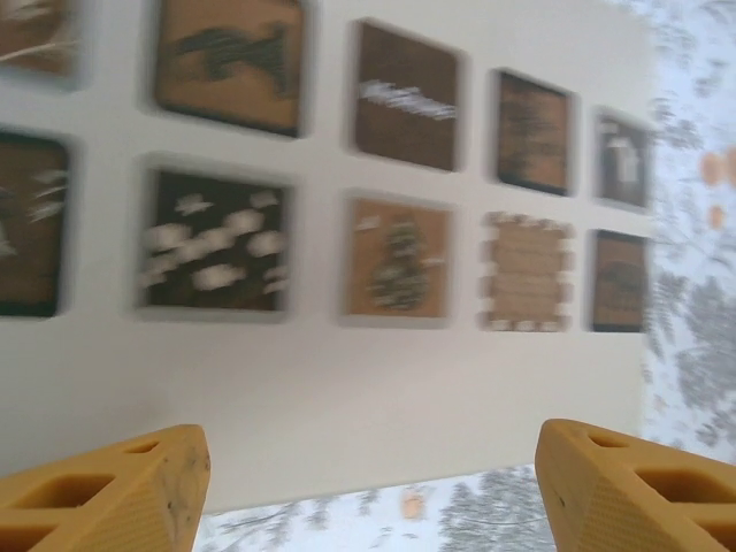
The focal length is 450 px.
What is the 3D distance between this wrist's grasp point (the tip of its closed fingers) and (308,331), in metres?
0.038

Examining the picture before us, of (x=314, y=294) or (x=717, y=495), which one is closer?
(x=717, y=495)

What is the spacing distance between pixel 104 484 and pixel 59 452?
3.6cm

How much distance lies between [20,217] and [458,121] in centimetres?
11.9

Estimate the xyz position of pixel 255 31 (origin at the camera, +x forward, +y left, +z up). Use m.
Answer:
(0.116, 0.028, 0.063)

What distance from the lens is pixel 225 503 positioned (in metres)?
0.112

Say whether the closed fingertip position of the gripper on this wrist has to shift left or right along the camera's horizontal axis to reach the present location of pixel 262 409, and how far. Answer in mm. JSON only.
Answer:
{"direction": "left", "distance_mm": 28}

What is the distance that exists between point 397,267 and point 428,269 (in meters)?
0.011

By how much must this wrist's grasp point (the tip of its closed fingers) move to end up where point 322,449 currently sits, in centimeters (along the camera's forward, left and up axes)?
(3.0, 1.3, -1.2)

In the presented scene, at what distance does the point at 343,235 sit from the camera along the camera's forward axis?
12.6cm

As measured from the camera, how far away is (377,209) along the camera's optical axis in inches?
5.14

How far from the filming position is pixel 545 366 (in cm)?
16.0

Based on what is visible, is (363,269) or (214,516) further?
(214,516)

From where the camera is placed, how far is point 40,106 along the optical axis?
0.315ft

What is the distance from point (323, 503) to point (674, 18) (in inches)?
16.44

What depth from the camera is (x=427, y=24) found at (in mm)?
139

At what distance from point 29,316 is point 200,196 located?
0.146 feet

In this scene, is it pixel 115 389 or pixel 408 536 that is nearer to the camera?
pixel 115 389

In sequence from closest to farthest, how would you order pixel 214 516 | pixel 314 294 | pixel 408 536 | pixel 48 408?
pixel 48 408 → pixel 314 294 → pixel 214 516 → pixel 408 536

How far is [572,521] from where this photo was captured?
80 mm

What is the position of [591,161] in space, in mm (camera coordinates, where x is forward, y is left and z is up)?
(171, -87, 44)

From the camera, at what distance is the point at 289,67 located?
0.393ft

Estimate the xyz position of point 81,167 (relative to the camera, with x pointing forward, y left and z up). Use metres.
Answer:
(0.099, 0.062, 0.024)

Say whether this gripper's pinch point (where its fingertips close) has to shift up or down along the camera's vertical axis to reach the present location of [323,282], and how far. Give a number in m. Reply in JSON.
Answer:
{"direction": "up", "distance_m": 0.033}

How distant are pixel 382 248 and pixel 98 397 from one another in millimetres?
80

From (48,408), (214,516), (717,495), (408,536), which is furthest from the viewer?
(408,536)

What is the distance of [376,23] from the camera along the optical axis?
131 mm
